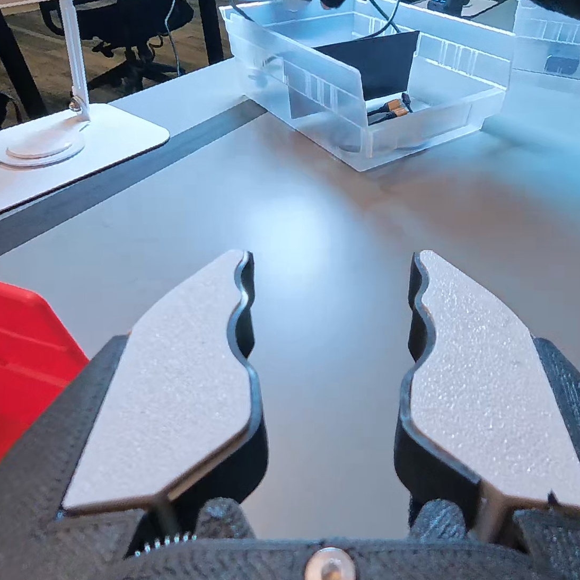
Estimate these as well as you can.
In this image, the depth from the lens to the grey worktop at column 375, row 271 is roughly 0.33 m.
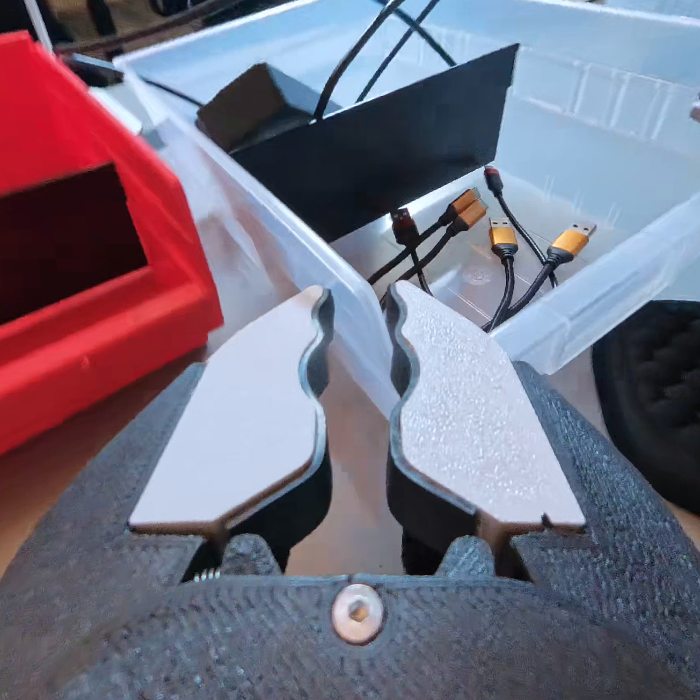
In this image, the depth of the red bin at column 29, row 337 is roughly 0.26 m.
